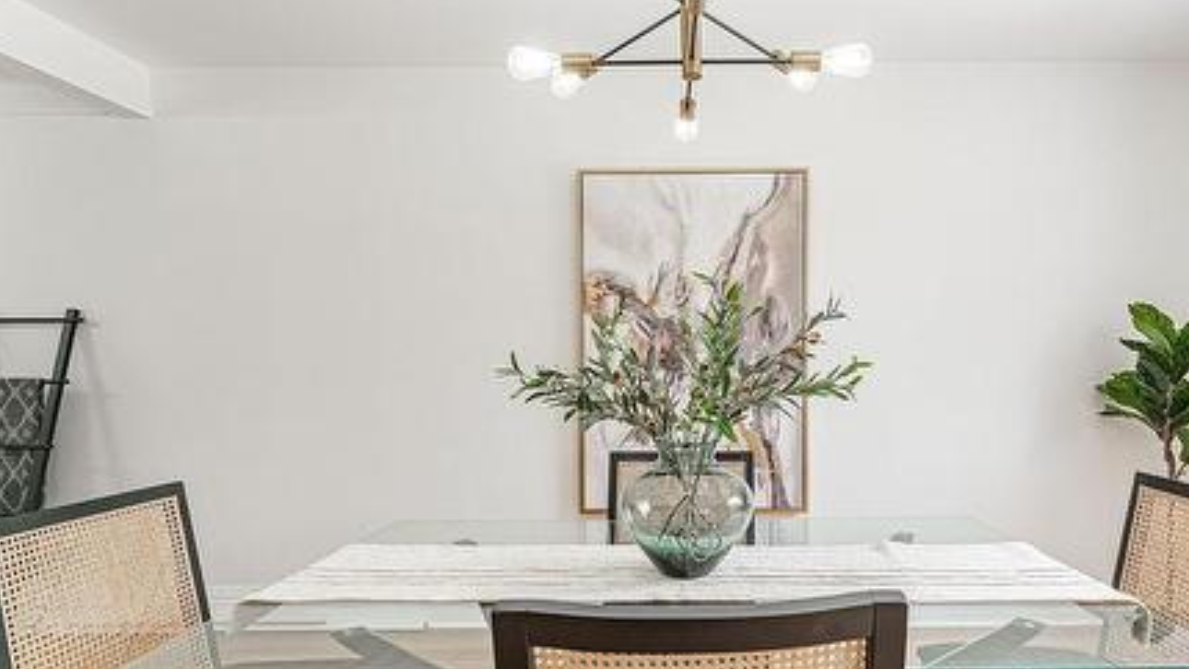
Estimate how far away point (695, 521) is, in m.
1.772
